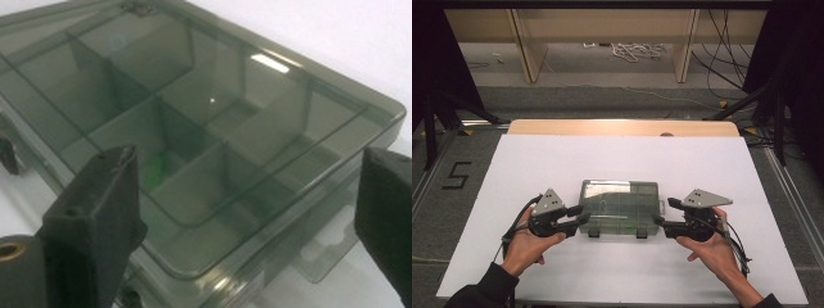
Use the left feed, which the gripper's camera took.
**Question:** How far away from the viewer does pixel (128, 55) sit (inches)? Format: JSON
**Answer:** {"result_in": 9.4}

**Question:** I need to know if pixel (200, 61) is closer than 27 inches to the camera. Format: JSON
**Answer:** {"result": true}

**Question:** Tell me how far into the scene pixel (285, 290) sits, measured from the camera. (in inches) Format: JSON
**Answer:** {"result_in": 6.9}

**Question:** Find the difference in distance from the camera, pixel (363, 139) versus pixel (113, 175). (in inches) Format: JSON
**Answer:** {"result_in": 3.5}

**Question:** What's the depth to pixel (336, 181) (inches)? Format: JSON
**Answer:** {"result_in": 6.4}

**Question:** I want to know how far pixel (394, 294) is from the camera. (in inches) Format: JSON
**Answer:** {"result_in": 6.7}

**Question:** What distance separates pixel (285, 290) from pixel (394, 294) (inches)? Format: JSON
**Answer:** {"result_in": 1.8}

